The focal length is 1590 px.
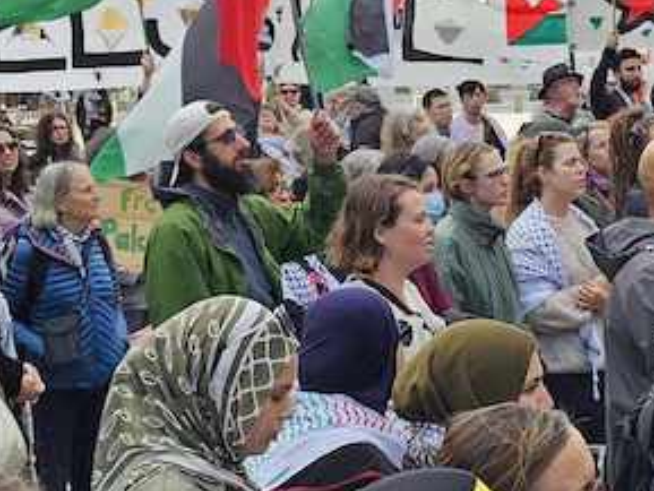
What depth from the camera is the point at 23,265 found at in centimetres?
632

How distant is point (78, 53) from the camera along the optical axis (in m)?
11.4

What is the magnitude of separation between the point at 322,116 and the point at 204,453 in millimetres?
4307

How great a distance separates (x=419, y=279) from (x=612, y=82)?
5.70m

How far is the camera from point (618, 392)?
15.4 ft

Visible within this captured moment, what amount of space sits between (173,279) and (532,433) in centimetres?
316

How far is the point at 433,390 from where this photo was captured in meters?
3.45

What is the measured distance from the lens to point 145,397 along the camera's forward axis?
10.3 ft

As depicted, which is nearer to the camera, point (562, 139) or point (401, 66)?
point (562, 139)

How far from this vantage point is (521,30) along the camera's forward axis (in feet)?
43.2

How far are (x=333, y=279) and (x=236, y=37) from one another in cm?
198

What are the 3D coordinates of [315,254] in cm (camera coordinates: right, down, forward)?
(-5, 4, 679)

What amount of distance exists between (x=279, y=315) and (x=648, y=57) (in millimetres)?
11717

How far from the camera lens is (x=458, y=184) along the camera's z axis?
6.24 meters

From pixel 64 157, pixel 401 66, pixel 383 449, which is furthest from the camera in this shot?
pixel 401 66

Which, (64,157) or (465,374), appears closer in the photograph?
(465,374)

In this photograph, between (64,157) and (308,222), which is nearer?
(308,222)

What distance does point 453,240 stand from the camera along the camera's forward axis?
6161 mm

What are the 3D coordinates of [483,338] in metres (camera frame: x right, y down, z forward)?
(0.34, 0.20, 3.49)

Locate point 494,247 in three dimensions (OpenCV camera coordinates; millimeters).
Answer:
(659, 9, 6221)

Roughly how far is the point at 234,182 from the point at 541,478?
344 centimetres

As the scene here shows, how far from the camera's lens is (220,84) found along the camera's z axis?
24.0ft

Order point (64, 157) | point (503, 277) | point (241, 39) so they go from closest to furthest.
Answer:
point (503, 277) < point (241, 39) < point (64, 157)
